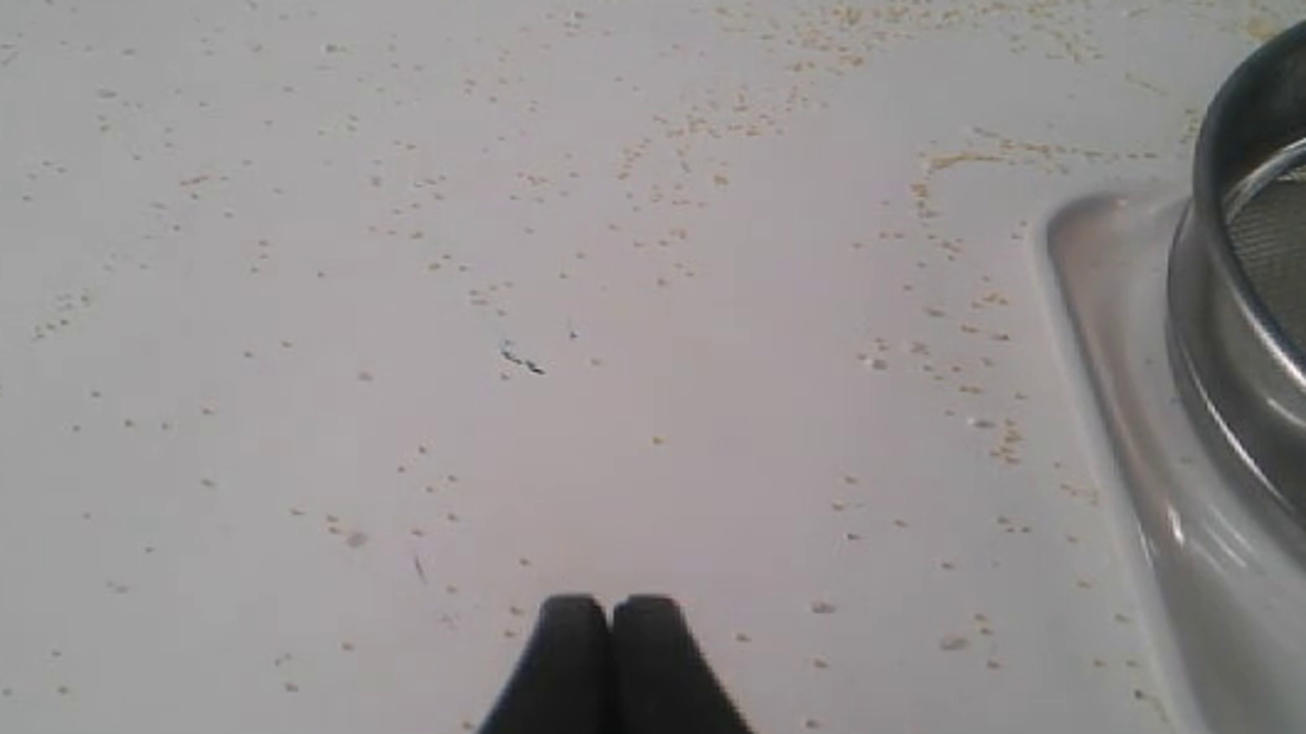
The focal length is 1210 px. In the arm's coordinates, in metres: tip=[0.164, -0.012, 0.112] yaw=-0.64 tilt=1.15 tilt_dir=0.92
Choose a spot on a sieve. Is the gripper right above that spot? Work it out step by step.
Sieve: pixel (1275, 262)
Spot straight below the gripper: below the image
Gap right in the image ≈ 0.184 m
Gap up in the image ≈ 0.190 m
Image right, in the arm's axes = (cos(yaw), sin(yaw)) = (cos(-0.64), sin(-0.64)) = (0.802, -0.597)
Image up, in the arm's axes = (-sin(yaw), cos(yaw)) = (0.597, 0.802)
Move = gap right × image right + gap up × image up = 0.184 × (0.802, -0.597) + 0.190 × (0.597, 0.802) = (0.261, 0.043) m
Goal = tip + move = (0.164, -0.012) + (0.261, 0.043) = (0.425, 0.031) m
Length of the move = √(0.261² + 0.043²) = 0.265 m
Lined up (within 0.02 m)? 0.265 ≥ 0.02, so no
